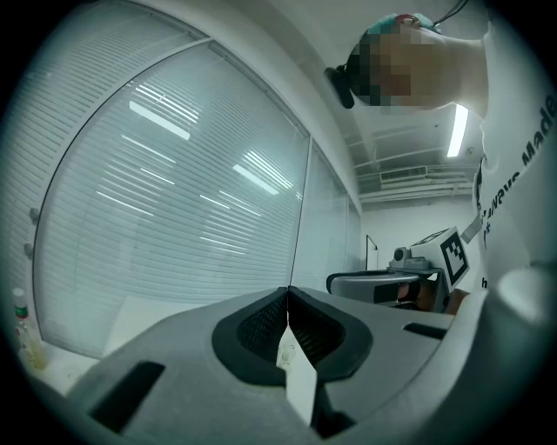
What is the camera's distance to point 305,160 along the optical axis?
956 millimetres

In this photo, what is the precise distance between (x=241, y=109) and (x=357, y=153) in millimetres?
2359

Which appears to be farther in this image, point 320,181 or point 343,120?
point 343,120

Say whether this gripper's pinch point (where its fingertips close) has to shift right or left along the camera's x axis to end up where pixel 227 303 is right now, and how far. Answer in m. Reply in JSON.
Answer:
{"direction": "left", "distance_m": 0.044}

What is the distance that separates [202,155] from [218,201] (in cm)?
18.9

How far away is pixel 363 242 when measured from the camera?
2269mm

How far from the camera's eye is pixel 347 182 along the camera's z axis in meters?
1.731

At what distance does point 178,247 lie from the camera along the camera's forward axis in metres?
0.348

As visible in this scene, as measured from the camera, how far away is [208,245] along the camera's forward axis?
1.379 feet

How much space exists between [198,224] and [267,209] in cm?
32.4

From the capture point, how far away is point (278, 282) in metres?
0.650

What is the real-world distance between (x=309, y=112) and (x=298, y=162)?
72.9cm

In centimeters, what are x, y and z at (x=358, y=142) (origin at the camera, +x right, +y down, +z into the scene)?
(131.9, -141.3, 190.3)

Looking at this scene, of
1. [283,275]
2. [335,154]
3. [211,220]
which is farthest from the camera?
[335,154]

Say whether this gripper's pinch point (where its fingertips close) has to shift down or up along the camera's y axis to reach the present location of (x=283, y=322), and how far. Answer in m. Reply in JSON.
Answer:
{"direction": "down", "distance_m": 0.030}

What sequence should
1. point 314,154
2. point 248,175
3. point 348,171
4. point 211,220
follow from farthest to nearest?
point 348,171, point 314,154, point 248,175, point 211,220

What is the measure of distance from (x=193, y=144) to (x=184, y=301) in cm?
55.1

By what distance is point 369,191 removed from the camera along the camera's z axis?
2381 mm

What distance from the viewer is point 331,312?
0.209ft

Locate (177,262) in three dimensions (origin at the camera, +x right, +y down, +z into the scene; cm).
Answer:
(-32.8, 12.7, 33.9)

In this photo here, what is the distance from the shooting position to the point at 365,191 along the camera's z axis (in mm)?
2422

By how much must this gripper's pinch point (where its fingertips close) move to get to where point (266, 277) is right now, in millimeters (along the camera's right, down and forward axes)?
(-84, 211, 489)

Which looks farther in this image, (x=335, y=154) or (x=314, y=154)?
(x=335, y=154)

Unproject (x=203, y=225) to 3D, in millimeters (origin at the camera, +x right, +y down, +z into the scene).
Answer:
(-273, 10, 413)

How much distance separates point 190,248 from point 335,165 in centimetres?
157.0

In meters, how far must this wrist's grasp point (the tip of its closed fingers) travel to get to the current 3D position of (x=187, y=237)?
0.409
